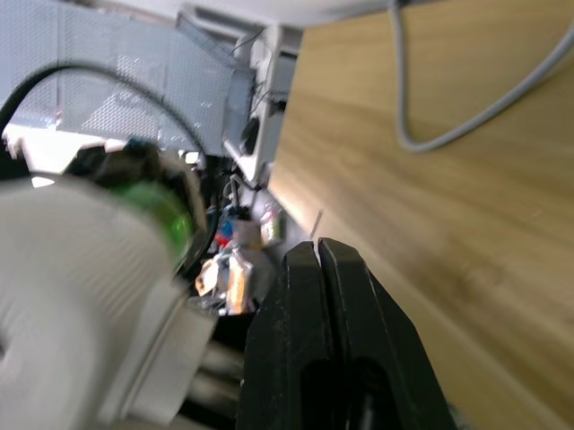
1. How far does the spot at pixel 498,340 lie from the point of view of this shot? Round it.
10 in
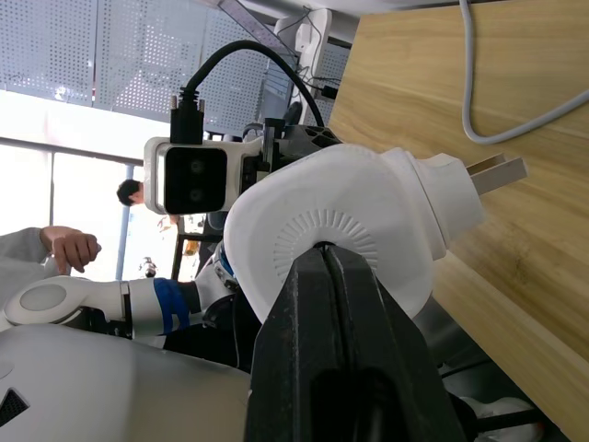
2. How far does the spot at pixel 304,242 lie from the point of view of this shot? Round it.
4 in
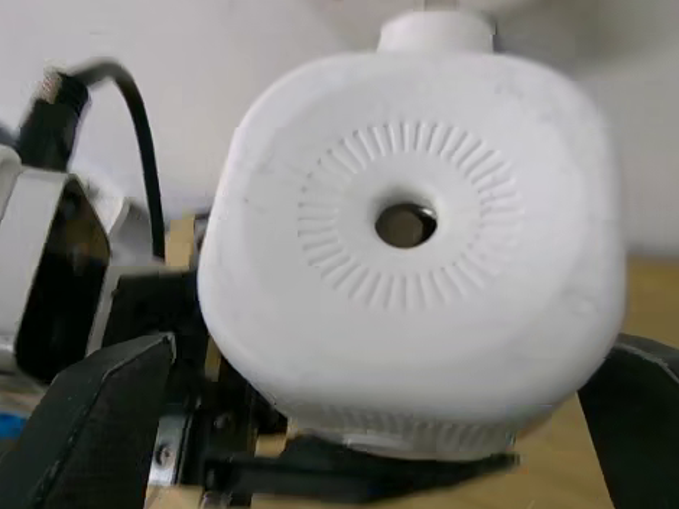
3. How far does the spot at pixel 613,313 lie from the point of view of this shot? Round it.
3 in
